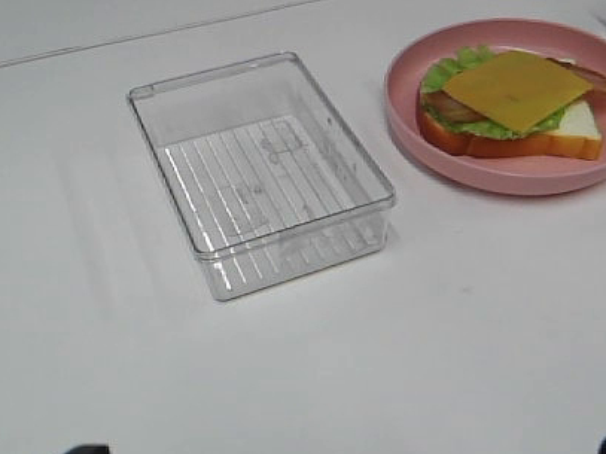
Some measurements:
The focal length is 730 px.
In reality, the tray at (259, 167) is 137 millimeters wide.
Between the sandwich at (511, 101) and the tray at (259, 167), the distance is 197 millimeters.
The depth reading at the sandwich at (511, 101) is 557 millimeters.
